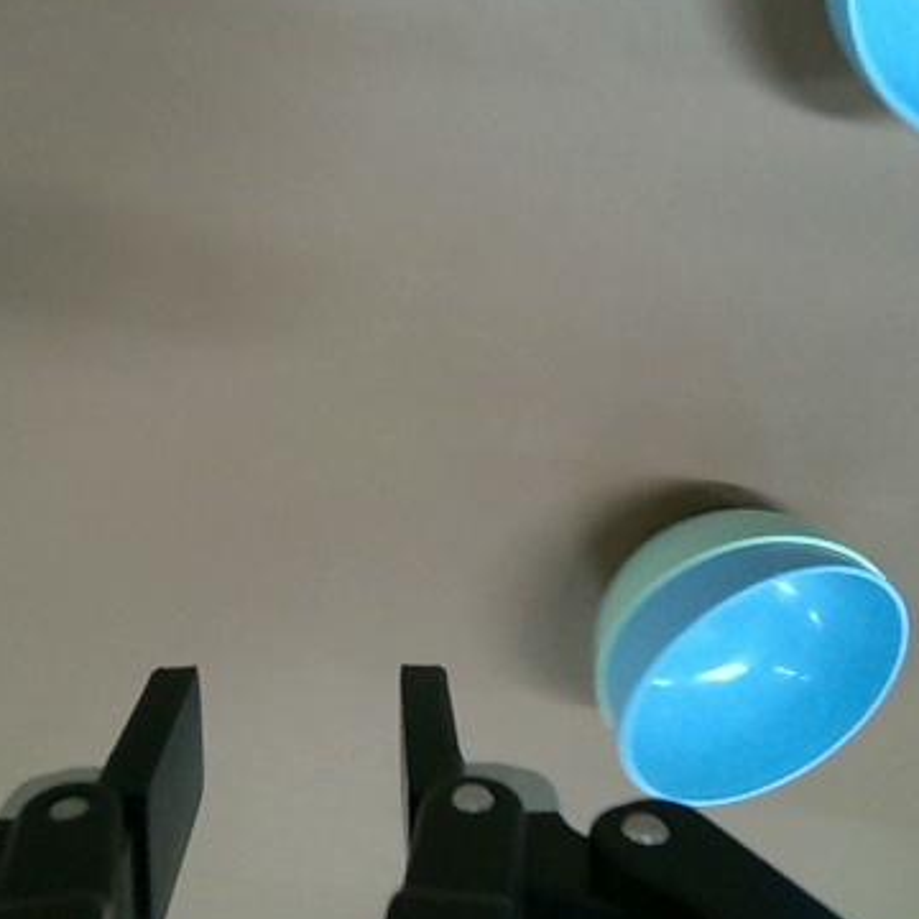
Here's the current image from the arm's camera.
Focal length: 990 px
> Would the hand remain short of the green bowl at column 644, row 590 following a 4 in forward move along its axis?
yes
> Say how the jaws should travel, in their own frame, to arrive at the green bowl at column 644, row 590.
right: 5.0 in, then down: 2.4 in, then forward: 9.5 in
